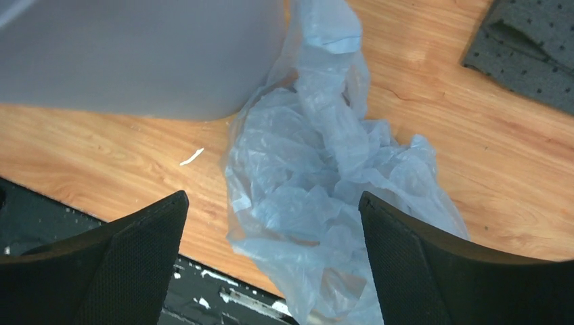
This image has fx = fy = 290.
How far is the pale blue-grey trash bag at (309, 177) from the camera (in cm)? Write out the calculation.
Real size ≈ 17.5 cm
Edges: (229, 224), (390, 131)
Apparent size = √((390 − 229)² + (224 − 131)²) = 186 px
Depth = focal length × real size / apparent size = 290 × 17.5 / 186 = 27.3 cm
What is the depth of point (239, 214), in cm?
26.6
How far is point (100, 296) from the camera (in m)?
0.079
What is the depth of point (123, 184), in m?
0.343
